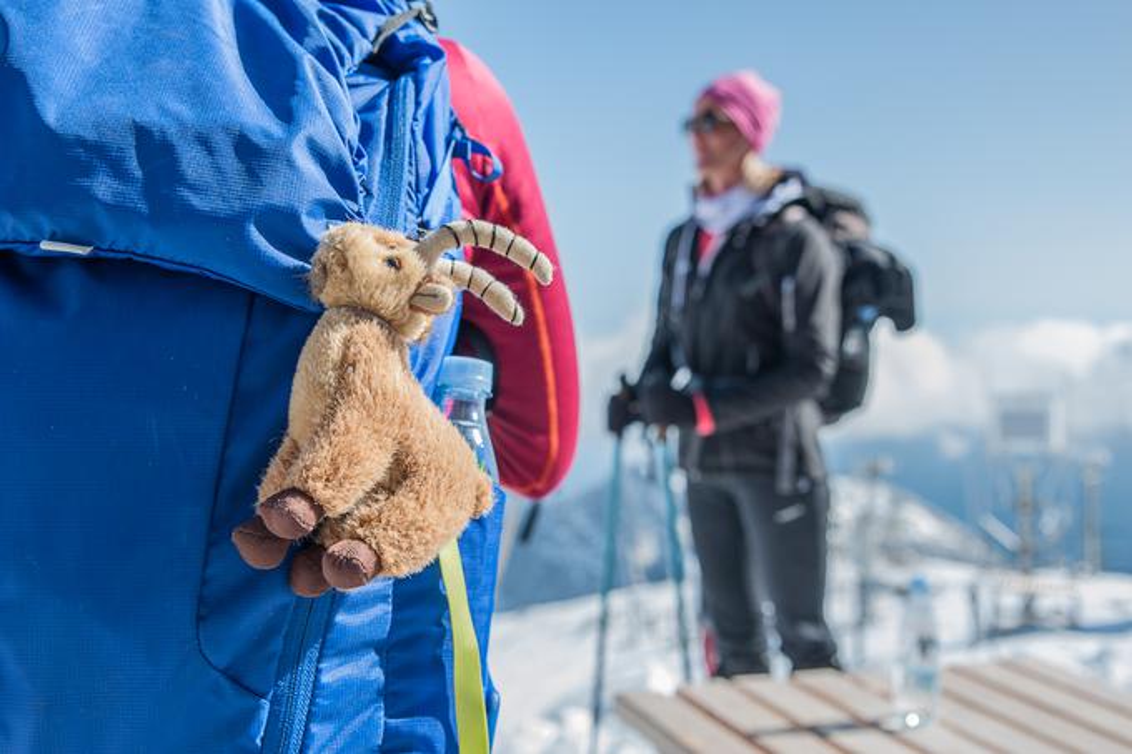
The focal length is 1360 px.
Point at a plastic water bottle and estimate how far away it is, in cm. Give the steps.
Position in the image: (918, 659)
Edges: (914, 726), (921, 576)
Size in pixels = sqrt((921 - 914)^2 + (726 - 576)^2) = 150 px
True size ≈ 22.6 cm
Distance = focal length * true size / size in pixels = 1360 * 22.6 / 150 = 204.9 cm
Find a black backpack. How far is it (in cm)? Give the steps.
Position in the image: (859, 295)
Edges: (854, 197), (859, 406)
Size in pixels = sqrt((859 - 854)^2 + (406 - 197)^2) = 209 px
True size ≈ 41.8 cm
Distance = focal length * true size / size in pixels = 1360 * 41.8 / 209 = 272.0 cm
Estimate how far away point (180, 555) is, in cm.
126.0
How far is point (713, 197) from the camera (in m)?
2.67
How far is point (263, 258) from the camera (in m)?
1.26
